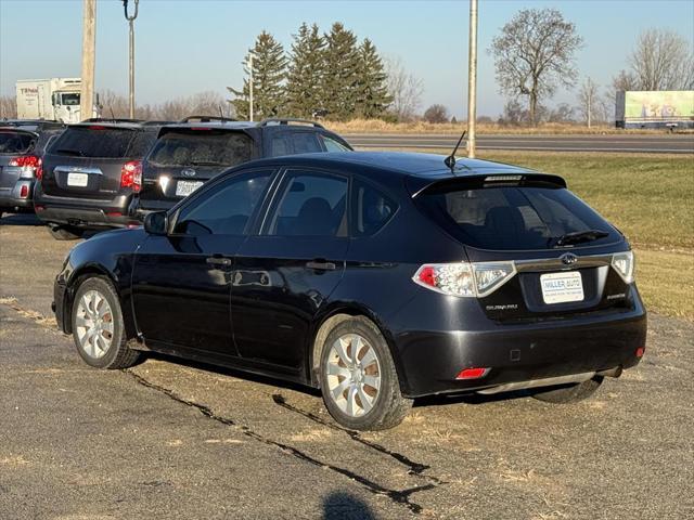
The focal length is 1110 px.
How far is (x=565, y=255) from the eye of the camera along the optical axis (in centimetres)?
626

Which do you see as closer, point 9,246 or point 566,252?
point 566,252

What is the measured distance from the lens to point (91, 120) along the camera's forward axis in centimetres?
1656

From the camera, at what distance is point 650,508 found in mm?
5141

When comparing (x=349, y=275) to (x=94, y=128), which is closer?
(x=349, y=275)

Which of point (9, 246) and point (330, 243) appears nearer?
point (330, 243)

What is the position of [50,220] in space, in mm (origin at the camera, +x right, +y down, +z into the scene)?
(-4259, -568, 16000)

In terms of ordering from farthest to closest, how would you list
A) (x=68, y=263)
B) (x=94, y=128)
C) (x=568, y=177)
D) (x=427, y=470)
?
(x=568, y=177)
(x=94, y=128)
(x=68, y=263)
(x=427, y=470)

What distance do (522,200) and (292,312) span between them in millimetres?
1520

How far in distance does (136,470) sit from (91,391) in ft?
6.22

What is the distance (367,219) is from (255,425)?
1.38 meters

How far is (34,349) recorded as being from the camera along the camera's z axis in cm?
879

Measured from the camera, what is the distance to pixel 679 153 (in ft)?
99.5

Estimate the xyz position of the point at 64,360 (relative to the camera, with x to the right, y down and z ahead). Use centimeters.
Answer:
(-212, 75, 838)

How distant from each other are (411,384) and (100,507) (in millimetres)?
1874

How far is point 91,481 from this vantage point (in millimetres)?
5414

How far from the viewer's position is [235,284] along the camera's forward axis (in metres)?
7.01

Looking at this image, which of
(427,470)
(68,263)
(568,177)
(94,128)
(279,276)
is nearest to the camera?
(427,470)

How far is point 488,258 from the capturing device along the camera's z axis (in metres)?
6.01

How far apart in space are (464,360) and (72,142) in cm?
1113

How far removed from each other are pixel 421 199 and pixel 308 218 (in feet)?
2.73

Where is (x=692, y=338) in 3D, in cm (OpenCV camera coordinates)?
(301, 69, 972)

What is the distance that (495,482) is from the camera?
5492 millimetres
